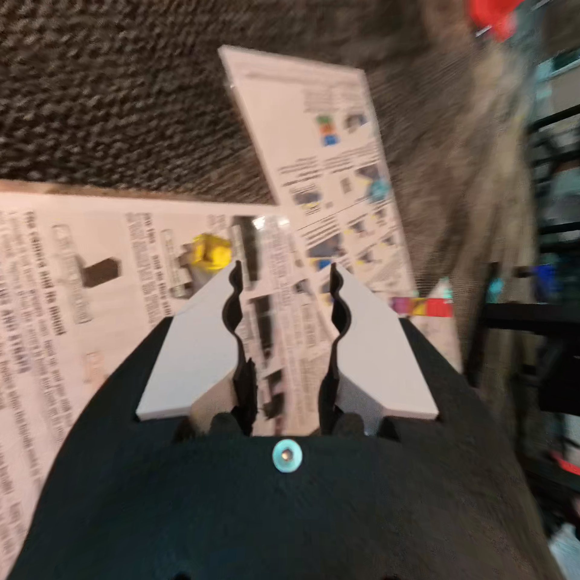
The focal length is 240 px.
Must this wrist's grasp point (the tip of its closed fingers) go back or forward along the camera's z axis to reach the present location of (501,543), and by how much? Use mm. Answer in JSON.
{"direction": "back", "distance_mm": 112}

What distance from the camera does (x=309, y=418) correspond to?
1.009 feet

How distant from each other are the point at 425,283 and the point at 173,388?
0.606 m

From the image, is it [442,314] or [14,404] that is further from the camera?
[442,314]

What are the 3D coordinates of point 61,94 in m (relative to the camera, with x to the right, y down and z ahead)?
(-0.155, -0.132, 0.165)

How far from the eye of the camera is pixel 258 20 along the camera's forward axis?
27.5 cm

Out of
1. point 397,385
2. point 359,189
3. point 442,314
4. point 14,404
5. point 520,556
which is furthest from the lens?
point 359,189

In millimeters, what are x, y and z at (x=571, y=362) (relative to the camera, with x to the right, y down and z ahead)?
(1454, 376, 1254)

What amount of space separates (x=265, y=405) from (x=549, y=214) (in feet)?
12.314

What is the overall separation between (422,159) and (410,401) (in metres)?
0.678

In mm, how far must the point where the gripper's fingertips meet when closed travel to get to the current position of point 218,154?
162

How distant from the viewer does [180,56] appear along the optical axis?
0.217 meters

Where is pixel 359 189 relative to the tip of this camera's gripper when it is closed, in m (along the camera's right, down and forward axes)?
(0.112, -0.148, 0.244)

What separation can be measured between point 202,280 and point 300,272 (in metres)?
0.125

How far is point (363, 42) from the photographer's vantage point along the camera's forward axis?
1.383 feet

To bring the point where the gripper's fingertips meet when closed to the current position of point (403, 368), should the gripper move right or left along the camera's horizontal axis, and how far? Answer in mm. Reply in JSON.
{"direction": "right", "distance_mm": 34}

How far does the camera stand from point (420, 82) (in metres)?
0.585

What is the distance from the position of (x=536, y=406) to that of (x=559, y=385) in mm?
878

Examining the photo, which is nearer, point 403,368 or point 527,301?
point 403,368

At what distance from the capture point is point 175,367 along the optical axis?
7.3 centimetres

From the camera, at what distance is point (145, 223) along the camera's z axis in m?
0.195

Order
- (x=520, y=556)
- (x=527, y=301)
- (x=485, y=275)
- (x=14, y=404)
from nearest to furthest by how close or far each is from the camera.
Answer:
(x=520, y=556)
(x=14, y=404)
(x=485, y=275)
(x=527, y=301)

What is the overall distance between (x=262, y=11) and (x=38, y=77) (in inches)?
10.01

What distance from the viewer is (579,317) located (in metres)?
0.681

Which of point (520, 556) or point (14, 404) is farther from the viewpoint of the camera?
point (14, 404)

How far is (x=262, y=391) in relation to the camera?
0.861 feet

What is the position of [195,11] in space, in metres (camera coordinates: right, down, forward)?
(-0.088, -0.260, 0.228)
